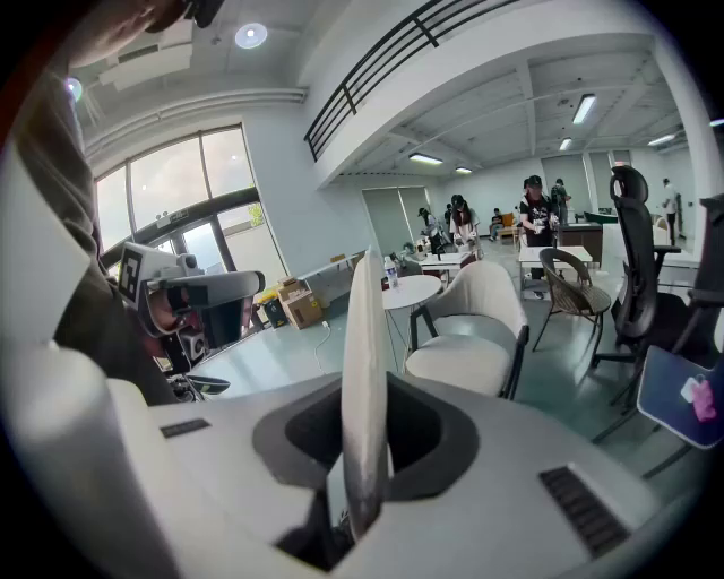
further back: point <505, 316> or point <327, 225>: point <327, 225>
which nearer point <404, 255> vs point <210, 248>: point <210, 248>
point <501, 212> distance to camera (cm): 436
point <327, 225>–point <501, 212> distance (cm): 537
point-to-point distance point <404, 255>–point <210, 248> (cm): 469
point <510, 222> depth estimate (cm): 433
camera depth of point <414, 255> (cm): 478
